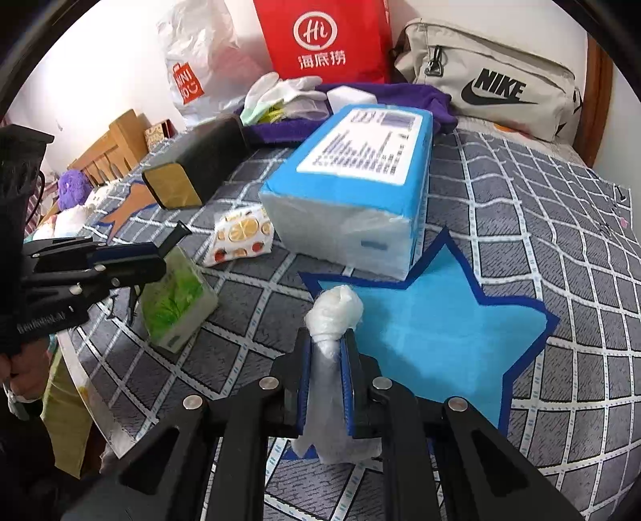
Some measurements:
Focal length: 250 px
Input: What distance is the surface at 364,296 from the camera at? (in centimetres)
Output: The surface at 364,296 sits about 14.4 cm away.
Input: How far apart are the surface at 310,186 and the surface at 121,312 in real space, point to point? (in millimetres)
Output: They're about 203 mm apart.
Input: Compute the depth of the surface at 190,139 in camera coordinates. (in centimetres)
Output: 22.1 cm from the camera.
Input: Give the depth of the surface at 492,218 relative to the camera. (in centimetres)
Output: Approximately 15.9 cm.
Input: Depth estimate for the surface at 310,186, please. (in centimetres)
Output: 12.6 cm or so.
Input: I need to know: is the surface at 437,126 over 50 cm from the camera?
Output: Nope.
